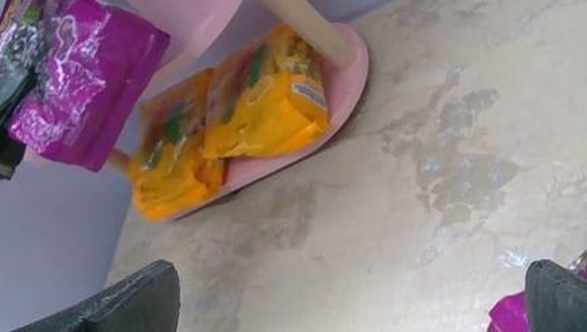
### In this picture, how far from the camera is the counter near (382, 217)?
Roughly 543 mm.

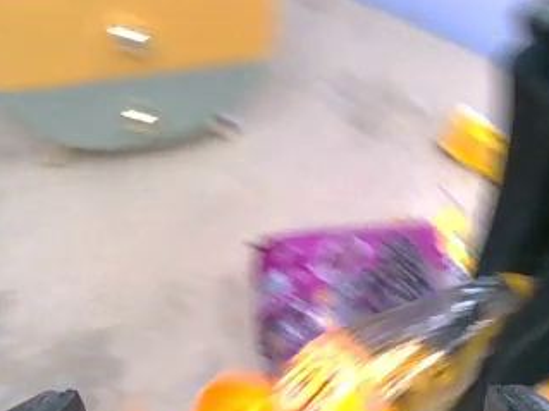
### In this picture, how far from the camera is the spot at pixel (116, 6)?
Roughly 548 mm.

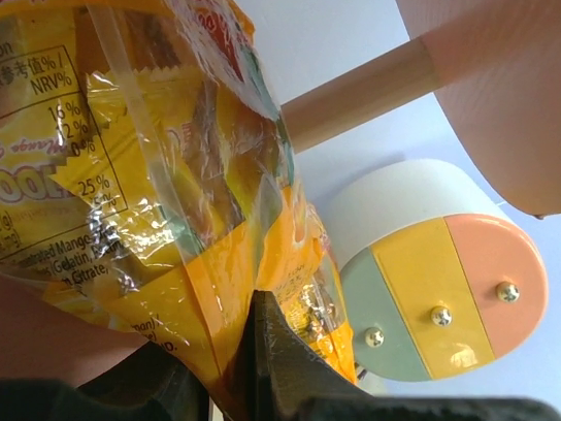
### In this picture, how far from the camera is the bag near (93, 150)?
Roughly 80 mm.

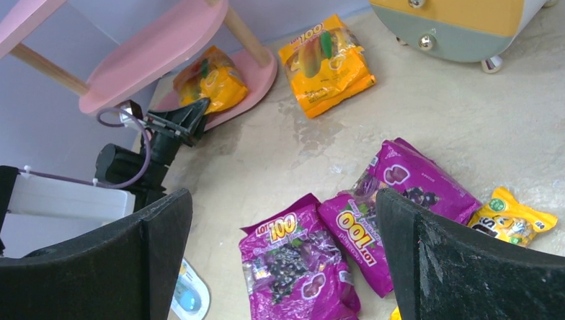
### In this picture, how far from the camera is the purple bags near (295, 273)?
Roughly 409 mm.

